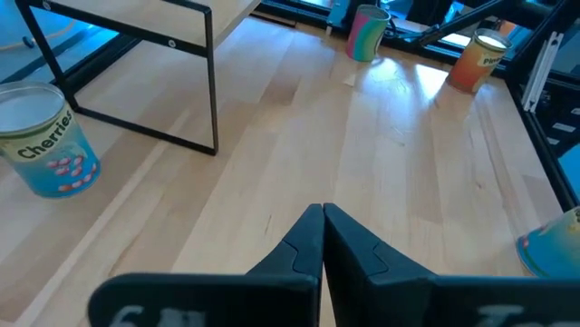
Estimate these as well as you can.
### If I add a logo on one half, which half makes it overlap the pale lid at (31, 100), right or left?
Left

### If the black metal bracket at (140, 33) tows the pale lid behind it, which way is the pair heading in the image, right or left?
Right

### To get the black metal bracket more centred, should the arm rotate the camera a bit right?
No

### Suppose the image is a map with north at the bottom. Is the black metal bracket north of the pale lid?
No

### Cutting away the image from the top down, is the pale lid gone before the black metal bracket?
No

